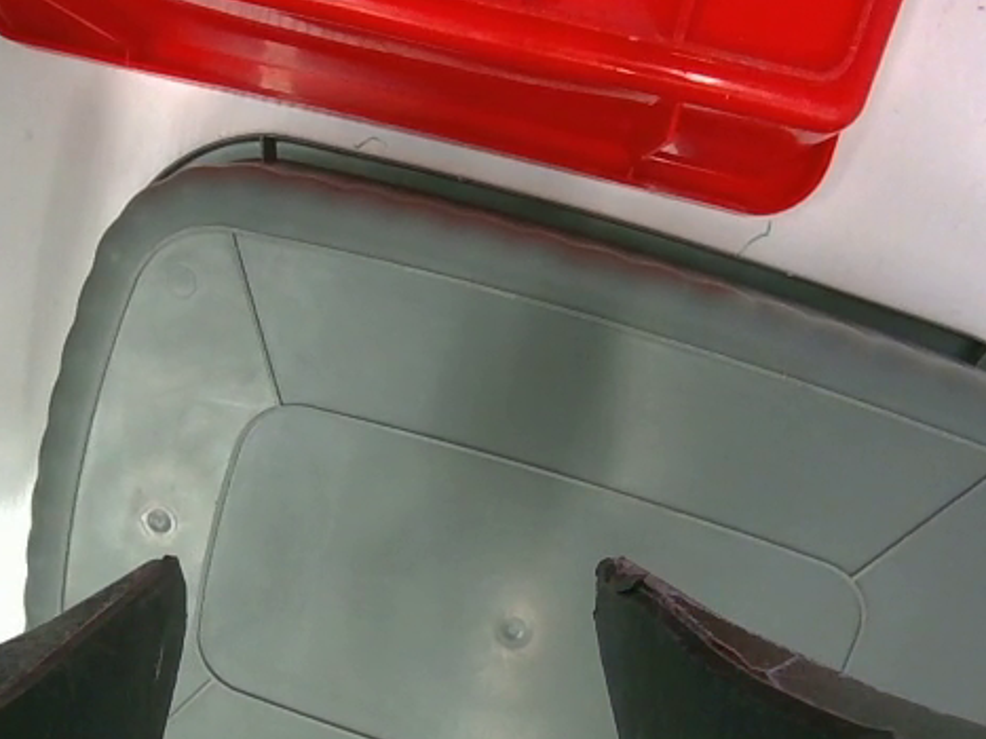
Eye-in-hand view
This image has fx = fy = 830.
How far am I from the red crate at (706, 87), measured at the fingertips in inches? Roughly is fine.
Answer:
6 inches.
